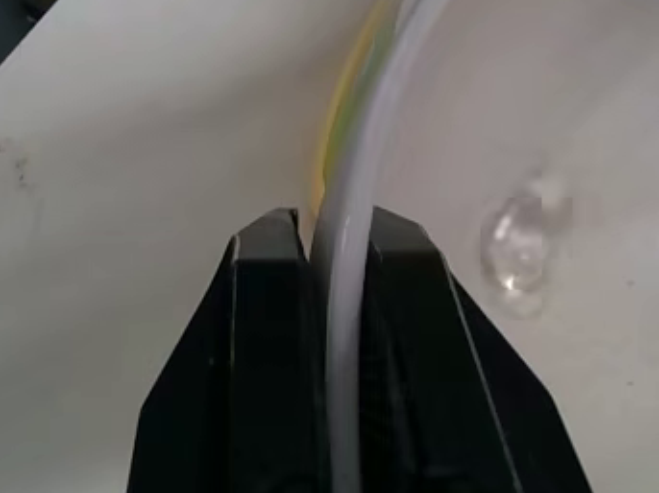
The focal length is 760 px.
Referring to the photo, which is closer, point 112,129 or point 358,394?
point 358,394

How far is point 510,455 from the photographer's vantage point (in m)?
0.064

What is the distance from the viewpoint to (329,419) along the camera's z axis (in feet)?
0.240

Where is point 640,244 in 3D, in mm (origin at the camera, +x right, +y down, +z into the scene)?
(58, -1, 145)

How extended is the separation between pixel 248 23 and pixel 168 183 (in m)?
0.071

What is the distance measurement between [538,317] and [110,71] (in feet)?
0.542

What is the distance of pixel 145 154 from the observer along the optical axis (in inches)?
9.44

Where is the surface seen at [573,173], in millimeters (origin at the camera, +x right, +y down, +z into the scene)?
(44, -13, 139)

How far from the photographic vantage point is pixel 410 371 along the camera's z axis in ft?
0.221

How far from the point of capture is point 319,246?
0.263ft

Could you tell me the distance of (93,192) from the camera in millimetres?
230

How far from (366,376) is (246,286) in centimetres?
1.4

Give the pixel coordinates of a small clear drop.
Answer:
[521, 234]

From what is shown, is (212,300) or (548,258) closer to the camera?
(212,300)

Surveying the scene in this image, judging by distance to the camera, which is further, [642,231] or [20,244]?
[20,244]

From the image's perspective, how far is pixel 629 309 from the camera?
14.6cm

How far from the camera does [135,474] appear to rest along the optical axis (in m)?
0.063
